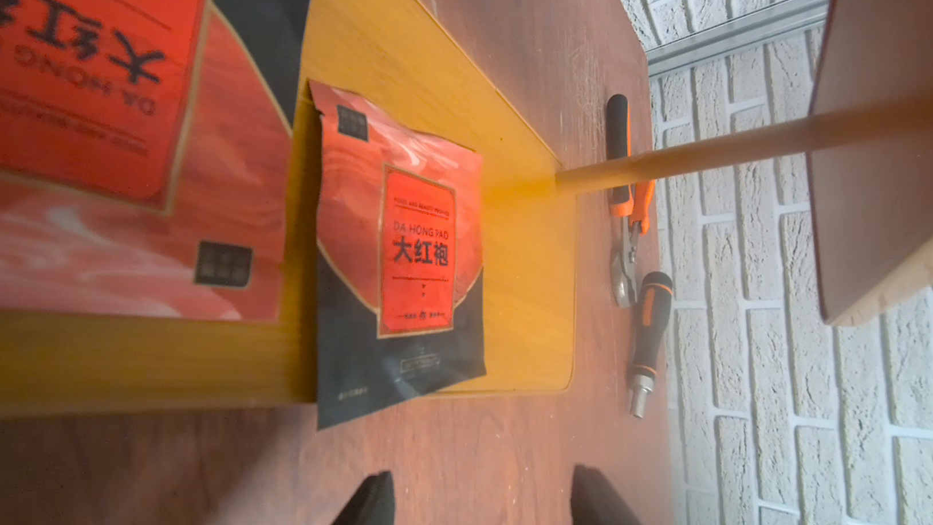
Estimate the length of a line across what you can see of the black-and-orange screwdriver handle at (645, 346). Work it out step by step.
Actual size ≈ 14.7 cm
Edges: (633, 414), (660, 271)
Size in pixels = √((660 − 633)² + (414 − 271)²) = 146 px
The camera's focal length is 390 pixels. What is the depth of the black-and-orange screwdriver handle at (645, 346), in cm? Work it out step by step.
Distance from the camera = focal length × actual size ÷ size in pixels = 390 × 14.7 ÷ 146 = 39.3 cm
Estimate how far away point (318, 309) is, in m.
0.101
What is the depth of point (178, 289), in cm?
7.9
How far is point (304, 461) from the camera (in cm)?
10.9
